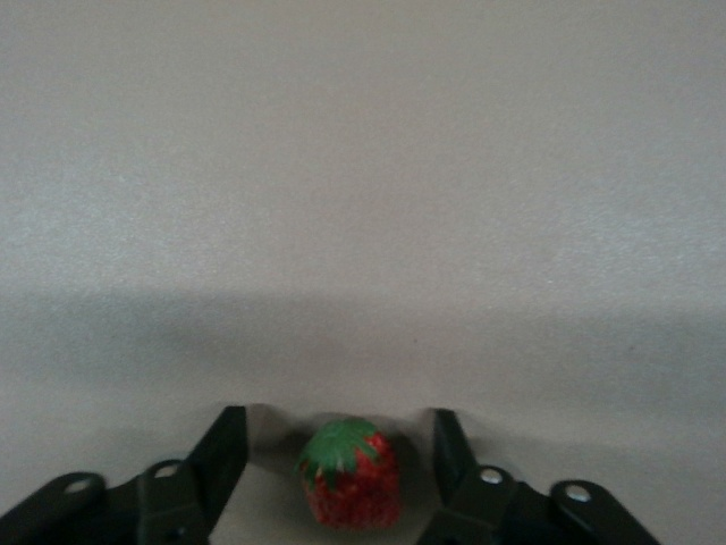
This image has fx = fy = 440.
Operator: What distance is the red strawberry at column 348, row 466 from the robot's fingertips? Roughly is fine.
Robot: about 4cm
